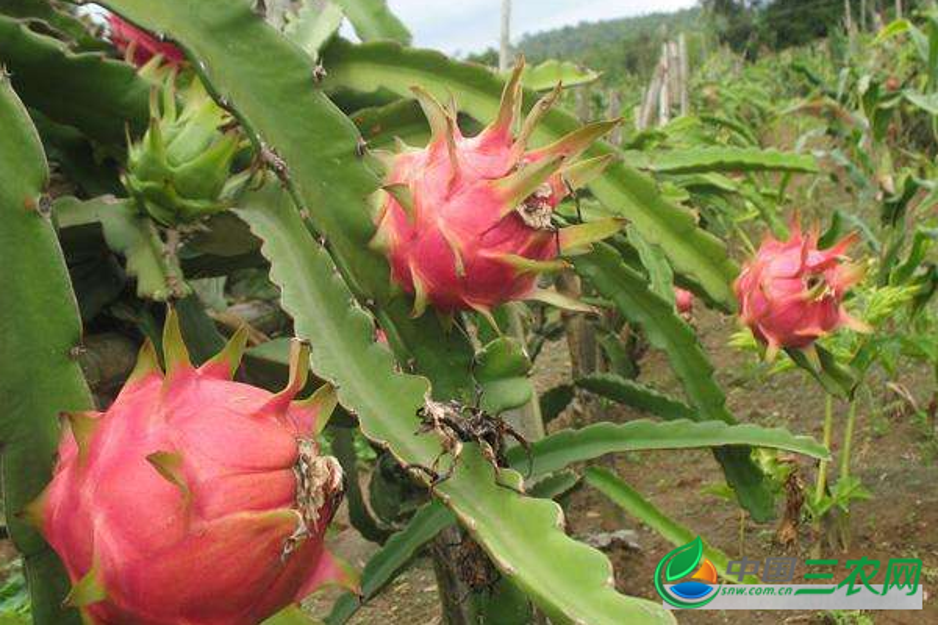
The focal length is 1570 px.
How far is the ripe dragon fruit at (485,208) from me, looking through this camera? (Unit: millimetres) Roughly 727 mm.
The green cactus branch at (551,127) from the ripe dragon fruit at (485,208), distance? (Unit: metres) approx 0.218 m
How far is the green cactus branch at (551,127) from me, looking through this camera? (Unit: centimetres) Close to 93.2 cm.
